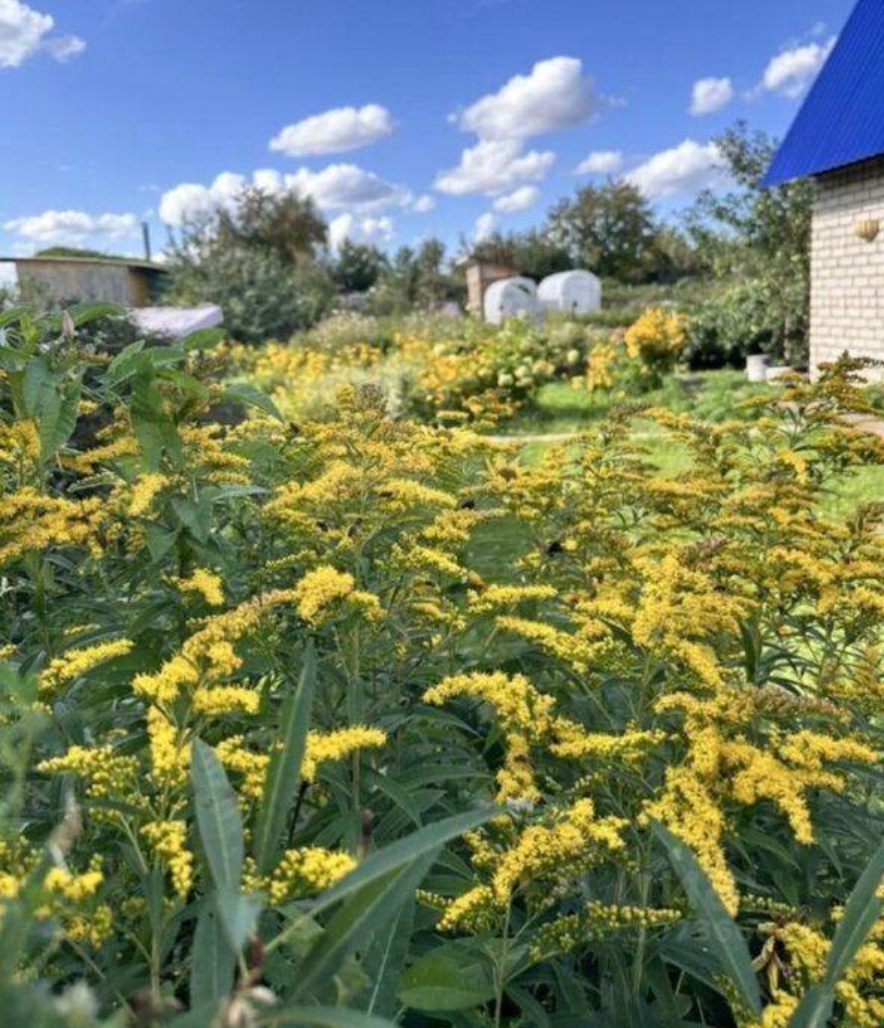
The span of the green leaf located at (284, 765) along its longest direction is 13.4 centimetres.
The 3D distance between the yellow flower located at (300, 873) and the yellow flower spike located at (81, 662) comes to 19.7 centimetres.
The range from the camera to the green leaf located at (284, 765) is 80.5 centimetres.
